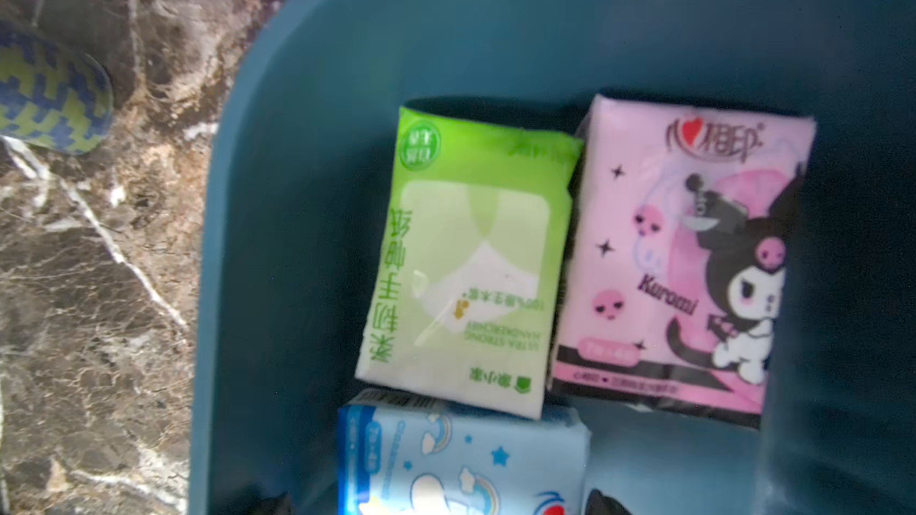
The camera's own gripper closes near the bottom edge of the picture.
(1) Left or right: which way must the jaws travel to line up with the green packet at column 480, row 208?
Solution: right
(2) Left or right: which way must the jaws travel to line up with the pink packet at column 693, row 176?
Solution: right
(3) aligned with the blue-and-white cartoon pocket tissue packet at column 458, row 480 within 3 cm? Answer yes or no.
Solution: yes
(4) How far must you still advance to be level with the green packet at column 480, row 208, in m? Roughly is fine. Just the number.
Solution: 0.03
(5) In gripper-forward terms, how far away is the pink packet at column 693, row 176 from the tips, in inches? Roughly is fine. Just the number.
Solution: 1
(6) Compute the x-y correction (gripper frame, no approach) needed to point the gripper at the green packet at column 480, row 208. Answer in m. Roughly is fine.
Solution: right by 0.01, up by 0.07
